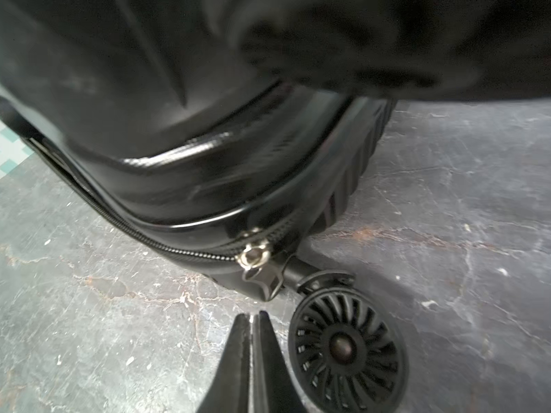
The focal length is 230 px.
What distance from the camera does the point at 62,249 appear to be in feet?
0.875

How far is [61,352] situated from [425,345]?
0.285 meters

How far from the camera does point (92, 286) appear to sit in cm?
22.4

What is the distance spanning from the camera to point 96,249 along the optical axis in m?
0.253

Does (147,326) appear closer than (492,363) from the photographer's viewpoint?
No

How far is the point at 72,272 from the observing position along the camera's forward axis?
9.54 inches

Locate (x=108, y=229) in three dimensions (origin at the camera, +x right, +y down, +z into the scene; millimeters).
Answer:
(-208, 26, 268)

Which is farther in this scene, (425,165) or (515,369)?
(425,165)

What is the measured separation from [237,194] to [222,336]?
13.1 cm

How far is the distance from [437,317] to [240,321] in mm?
127

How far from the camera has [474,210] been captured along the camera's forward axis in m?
0.182

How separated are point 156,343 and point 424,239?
21.5 centimetres

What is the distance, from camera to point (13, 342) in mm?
208

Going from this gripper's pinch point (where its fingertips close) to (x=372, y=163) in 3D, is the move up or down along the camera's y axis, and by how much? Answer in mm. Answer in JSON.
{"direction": "up", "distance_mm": 86}

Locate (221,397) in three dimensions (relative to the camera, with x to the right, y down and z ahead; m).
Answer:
(-0.014, 0.046, 0.060)

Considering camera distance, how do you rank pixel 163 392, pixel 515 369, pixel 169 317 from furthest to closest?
pixel 169 317
pixel 163 392
pixel 515 369

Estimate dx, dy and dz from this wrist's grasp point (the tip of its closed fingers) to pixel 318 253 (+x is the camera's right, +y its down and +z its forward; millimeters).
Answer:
(42, -14, 93)

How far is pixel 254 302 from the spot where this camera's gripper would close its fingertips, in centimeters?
8.6

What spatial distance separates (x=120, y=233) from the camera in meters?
0.258

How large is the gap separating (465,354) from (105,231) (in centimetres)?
34.2

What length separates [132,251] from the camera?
23.8cm

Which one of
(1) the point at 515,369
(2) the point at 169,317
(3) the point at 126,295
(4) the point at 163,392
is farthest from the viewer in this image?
(3) the point at 126,295

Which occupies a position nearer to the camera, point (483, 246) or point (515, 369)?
point (515, 369)

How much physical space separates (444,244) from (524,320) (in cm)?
4.9

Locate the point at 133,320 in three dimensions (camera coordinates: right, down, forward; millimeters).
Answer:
(-125, 93, 193)

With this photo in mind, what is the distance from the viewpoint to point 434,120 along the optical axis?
0.784 ft

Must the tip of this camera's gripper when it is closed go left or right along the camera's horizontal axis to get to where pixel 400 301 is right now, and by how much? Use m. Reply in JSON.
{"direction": "right", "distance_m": 0.088}
